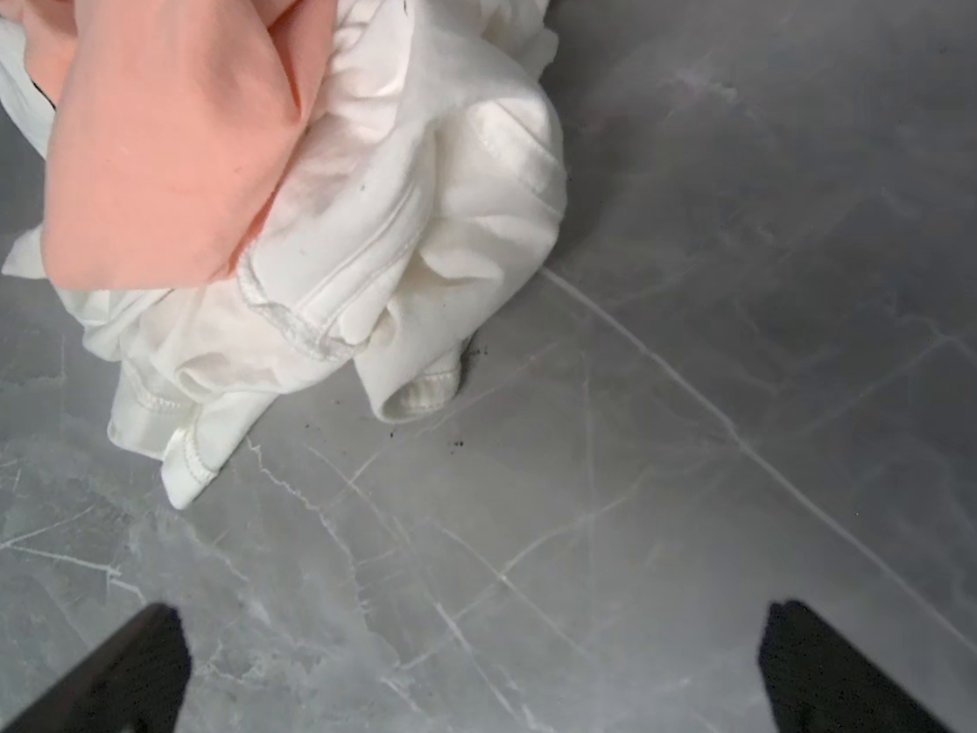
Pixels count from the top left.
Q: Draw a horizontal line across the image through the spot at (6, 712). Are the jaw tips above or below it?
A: Above
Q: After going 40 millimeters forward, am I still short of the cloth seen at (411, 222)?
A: Yes
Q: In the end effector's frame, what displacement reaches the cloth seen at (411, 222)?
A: 1.2 centimeters left; 3.7 centimeters up; 7.6 centimeters forward
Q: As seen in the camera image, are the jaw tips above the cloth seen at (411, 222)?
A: No
